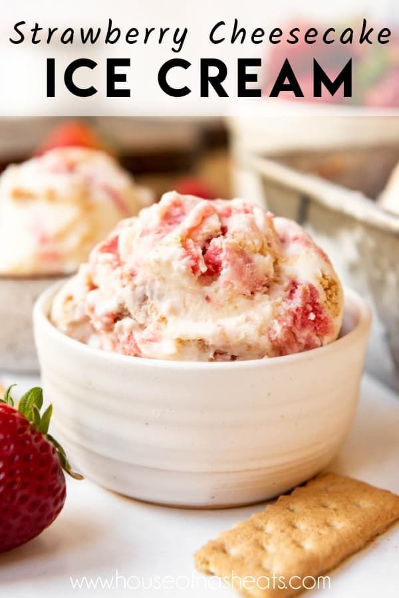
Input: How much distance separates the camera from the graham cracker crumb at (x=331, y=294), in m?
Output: around 0.353 metres
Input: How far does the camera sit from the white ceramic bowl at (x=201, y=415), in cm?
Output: around 33.7 centimetres
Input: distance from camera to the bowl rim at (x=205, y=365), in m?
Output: around 0.332 metres
